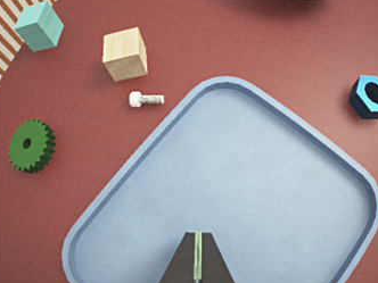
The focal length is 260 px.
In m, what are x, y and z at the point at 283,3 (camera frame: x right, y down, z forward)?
(0.094, -0.140, 0.229)

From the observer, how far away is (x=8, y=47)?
1.425 feet

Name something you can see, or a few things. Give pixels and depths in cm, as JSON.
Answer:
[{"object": "tray", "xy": [238, 193], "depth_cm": 17.1}, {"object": "nut", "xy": [375, 92], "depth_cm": 18.1}, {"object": "bolt", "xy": [140, 100], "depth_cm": 19.7}, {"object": "gear", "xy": [37, 148], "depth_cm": 18.7}, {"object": "block", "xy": [124, 55], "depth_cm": 18.7}]

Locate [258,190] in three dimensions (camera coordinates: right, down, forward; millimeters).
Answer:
(46, 33, 170)

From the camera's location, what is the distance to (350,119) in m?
0.18

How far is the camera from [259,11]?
0.23 meters

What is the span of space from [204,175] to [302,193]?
6.9 centimetres

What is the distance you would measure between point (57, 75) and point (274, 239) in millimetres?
232

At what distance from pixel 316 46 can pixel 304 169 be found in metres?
0.12

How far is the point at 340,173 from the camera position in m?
0.17

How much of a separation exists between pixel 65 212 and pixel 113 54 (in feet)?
0.41

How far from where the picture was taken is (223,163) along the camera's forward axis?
0.587ft

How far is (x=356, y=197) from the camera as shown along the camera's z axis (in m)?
0.16

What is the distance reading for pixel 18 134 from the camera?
19.4 centimetres

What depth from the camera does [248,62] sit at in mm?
207
